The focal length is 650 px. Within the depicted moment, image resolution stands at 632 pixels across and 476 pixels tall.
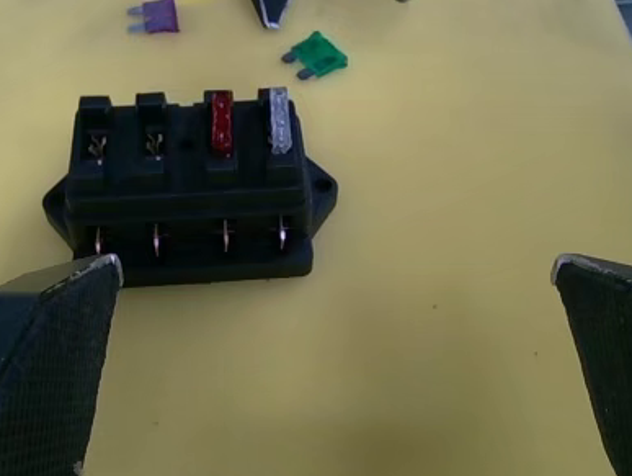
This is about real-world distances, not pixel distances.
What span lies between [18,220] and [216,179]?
2.61 inches

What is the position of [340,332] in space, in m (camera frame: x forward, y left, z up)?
(0.163, -0.006, -0.024)

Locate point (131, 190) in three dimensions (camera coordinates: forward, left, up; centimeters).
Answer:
(15.4, 4.5, 1.1)

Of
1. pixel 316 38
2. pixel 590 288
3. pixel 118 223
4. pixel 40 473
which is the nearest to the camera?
pixel 40 473

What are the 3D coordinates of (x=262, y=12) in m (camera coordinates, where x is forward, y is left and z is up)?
(0.225, 0.019, 0.079)

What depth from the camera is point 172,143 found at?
162 mm

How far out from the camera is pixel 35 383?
0.068 m

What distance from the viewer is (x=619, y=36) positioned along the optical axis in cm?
24.2

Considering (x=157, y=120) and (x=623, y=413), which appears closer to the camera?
(x=623, y=413)

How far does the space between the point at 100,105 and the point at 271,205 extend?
0.052 meters

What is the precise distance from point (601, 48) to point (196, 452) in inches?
7.74

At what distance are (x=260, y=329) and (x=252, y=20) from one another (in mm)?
124

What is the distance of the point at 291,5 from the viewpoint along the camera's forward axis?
23.7 centimetres

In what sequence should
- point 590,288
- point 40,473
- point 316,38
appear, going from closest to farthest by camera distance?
1. point 40,473
2. point 590,288
3. point 316,38

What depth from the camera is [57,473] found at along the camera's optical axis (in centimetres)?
7.4

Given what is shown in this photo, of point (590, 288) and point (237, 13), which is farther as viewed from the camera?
point (237, 13)

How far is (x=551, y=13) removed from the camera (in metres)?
0.245

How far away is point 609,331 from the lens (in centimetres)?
8.9

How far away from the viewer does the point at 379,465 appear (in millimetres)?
140

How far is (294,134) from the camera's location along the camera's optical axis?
16.6 centimetres

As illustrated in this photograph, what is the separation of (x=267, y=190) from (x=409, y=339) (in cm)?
5.0

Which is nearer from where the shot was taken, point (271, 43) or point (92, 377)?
point (92, 377)

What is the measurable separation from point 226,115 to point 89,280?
0.270 feet
